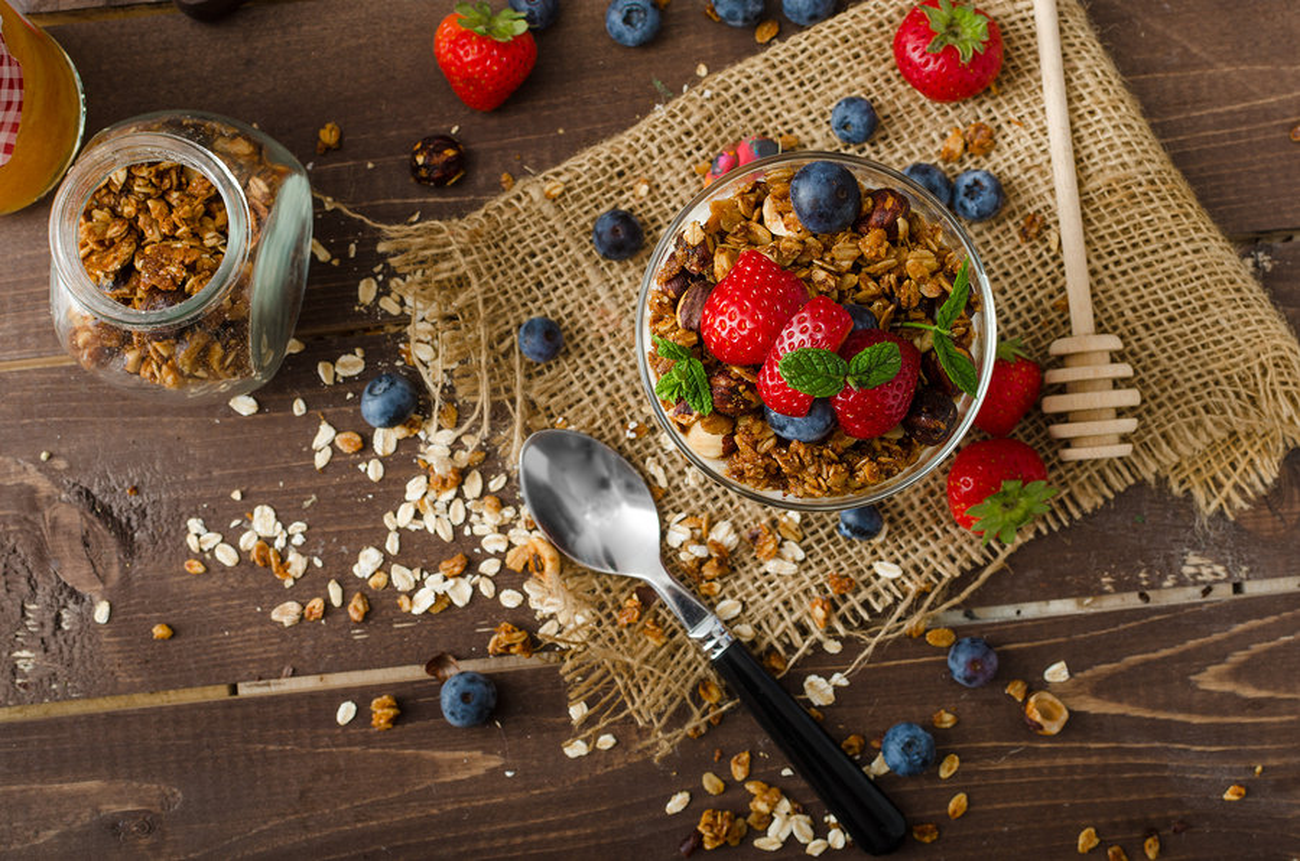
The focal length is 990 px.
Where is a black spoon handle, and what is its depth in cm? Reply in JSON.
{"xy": [815, 754], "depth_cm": 30.0}
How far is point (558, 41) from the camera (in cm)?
32.2
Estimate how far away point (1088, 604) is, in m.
0.31
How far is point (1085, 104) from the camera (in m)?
0.30
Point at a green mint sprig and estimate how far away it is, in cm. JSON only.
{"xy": [943, 334], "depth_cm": 24.0}
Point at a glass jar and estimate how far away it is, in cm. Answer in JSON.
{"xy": [179, 257], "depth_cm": 27.7}
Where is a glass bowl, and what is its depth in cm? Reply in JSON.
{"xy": [949, 239], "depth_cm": 27.4}
